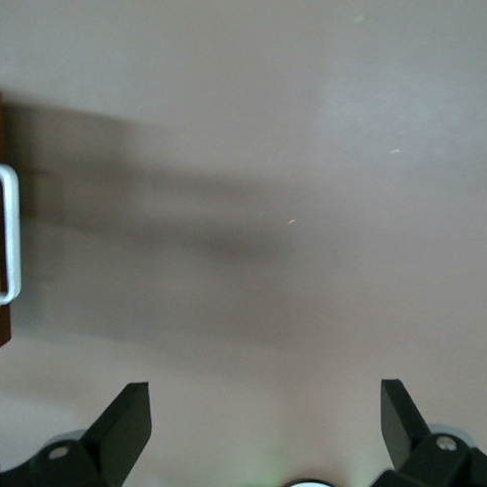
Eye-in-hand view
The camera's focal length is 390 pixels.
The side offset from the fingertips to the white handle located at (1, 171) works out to 30.9 centimeters to the left.
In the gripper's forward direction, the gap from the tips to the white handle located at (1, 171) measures 28.5 centimeters.
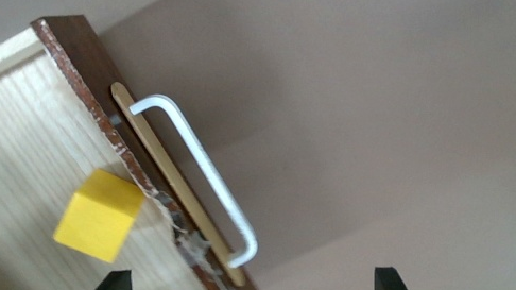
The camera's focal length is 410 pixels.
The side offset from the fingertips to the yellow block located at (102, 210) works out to 12.4 centimeters to the left.
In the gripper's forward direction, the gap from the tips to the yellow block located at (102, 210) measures 14.9 centimeters.
